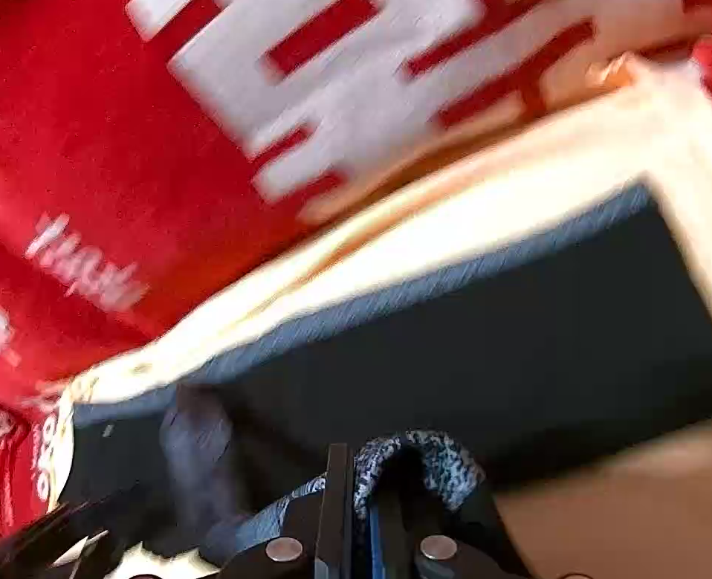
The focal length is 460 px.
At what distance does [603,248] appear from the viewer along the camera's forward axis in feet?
0.73

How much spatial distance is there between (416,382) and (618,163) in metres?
0.19

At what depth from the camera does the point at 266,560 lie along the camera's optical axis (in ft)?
0.24

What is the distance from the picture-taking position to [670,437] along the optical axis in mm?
181

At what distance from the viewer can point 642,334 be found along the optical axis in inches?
7.85

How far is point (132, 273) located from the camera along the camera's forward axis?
1.364ft

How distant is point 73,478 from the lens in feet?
2.20

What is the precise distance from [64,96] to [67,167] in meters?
0.07

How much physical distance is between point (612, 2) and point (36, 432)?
4.524 feet

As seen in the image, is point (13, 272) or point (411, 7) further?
point (13, 272)

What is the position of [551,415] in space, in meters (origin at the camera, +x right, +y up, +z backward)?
(0.104, -0.064, -0.221)

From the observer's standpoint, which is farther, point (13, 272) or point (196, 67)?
point (13, 272)

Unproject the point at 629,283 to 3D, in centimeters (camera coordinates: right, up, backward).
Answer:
(14.3, 0.7, -21.0)

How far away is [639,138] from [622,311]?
4.24 inches

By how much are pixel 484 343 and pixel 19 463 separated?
142.7 cm

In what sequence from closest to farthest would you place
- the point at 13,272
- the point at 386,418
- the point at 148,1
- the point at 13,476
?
the point at 148,1
the point at 386,418
the point at 13,272
the point at 13,476

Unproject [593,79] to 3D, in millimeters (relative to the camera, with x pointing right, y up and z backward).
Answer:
(148, 136, -240)

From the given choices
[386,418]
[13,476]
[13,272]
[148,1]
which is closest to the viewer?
[148,1]

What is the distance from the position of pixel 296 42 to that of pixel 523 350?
8.26 inches

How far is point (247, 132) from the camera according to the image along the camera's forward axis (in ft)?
0.91

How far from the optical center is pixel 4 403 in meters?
0.88

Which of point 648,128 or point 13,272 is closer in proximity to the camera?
point 648,128

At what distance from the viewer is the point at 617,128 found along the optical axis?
0.769 feet
